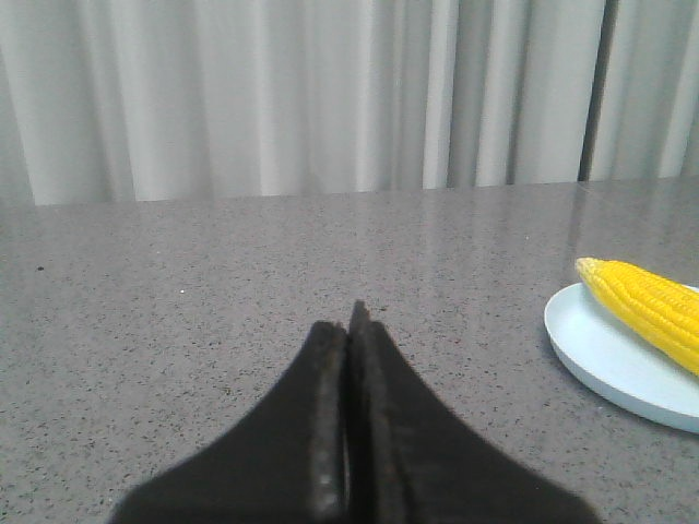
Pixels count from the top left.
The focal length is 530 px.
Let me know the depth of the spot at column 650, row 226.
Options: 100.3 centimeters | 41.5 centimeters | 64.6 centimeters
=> 64.6 centimeters
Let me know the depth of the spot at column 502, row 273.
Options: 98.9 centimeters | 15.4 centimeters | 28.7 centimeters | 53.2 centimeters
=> 53.2 centimeters
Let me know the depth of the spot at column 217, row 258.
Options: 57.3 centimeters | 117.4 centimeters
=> 57.3 centimeters
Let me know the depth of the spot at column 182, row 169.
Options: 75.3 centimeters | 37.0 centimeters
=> 75.3 centimeters
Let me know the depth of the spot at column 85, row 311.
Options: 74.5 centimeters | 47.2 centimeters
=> 47.2 centimeters
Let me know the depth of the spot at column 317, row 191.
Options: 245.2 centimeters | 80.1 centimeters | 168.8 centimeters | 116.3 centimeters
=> 80.1 centimeters
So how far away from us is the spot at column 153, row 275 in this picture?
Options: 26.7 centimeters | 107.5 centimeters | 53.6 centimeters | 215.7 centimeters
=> 53.6 centimeters
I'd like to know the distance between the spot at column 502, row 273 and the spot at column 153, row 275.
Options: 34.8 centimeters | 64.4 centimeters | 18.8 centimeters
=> 34.8 centimeters
